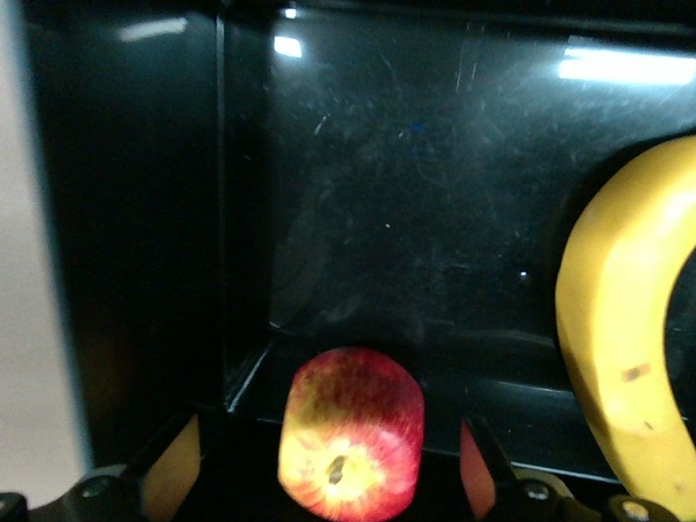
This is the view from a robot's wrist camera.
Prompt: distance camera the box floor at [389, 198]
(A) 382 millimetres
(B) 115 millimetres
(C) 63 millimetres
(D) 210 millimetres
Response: (D) 210 millimetres

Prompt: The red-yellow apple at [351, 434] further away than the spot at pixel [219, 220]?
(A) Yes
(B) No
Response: (B) No

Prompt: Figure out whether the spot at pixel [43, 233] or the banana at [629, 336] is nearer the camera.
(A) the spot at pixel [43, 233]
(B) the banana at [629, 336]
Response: (A) the spot at pixel [43, 233]

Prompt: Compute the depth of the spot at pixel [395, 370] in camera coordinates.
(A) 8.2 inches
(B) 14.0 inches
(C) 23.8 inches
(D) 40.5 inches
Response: (A) 8.2 inches

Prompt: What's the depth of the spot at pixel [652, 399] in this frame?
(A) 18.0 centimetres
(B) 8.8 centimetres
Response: (A) 18.0 centimetres

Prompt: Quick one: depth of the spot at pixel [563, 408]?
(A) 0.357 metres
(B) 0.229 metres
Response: (B) 0.229 metres

